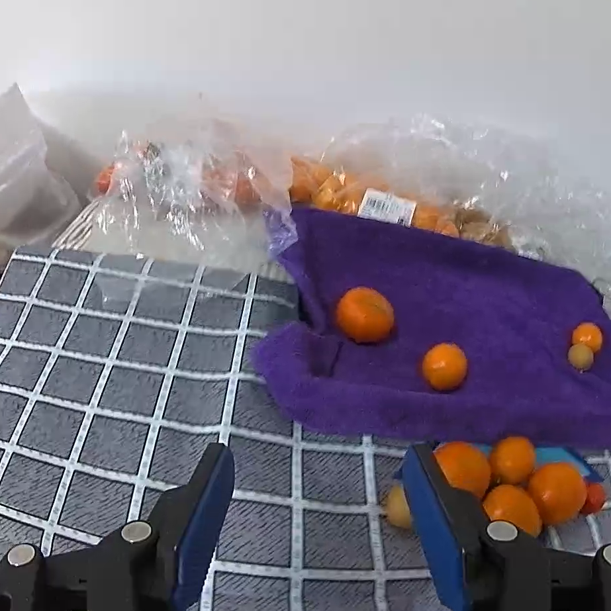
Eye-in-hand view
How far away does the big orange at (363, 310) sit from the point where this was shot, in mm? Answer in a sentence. The big orange at (363, 310) lies at roughly 275 mm from the camera.
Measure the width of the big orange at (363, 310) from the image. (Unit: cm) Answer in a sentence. The span of the big orange at (363, 310) from edge to edge is 4.1 cm.
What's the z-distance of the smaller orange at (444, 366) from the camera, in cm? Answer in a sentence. The range from the camera to the smaller orange at (444, 366) is 26.0 cm.
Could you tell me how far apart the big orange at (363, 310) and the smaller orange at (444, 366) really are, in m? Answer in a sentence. The segment joining the big orange at (363, 310) and the smaller orange at (444, 366) has a length of 0.066 m.
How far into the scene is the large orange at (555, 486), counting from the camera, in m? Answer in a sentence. In this image, the depth of the large orange at (555, 486) is roughly 0.204 m.
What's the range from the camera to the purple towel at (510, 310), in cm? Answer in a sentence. Seen from the camera, the purple towel at (510, 310) lies at a depth of 36.6 cm.
